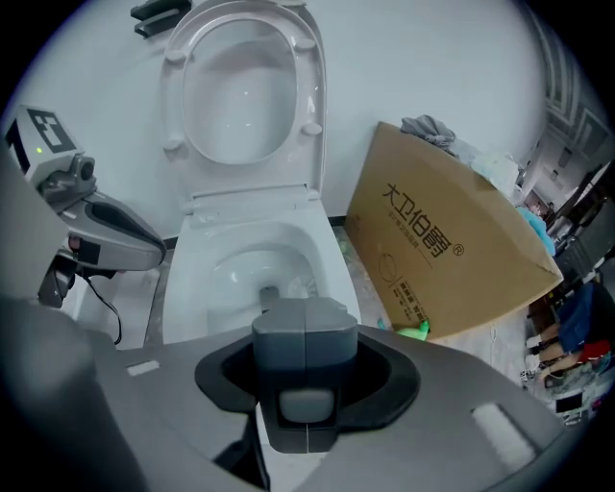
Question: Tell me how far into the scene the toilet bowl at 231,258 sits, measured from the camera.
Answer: About 39.3 cm

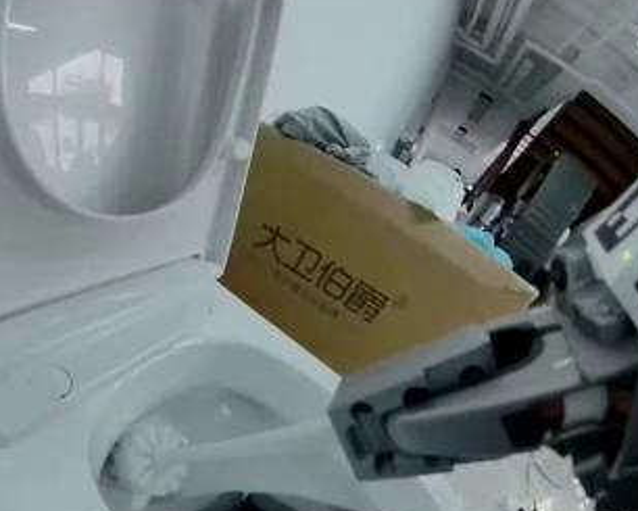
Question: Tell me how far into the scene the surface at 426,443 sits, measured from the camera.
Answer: About 14.1 cm

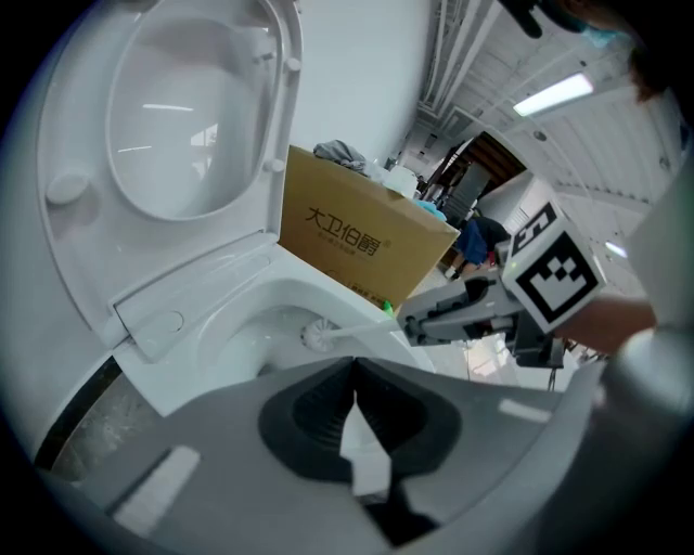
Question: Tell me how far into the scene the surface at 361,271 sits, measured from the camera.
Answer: About 74.3 cm

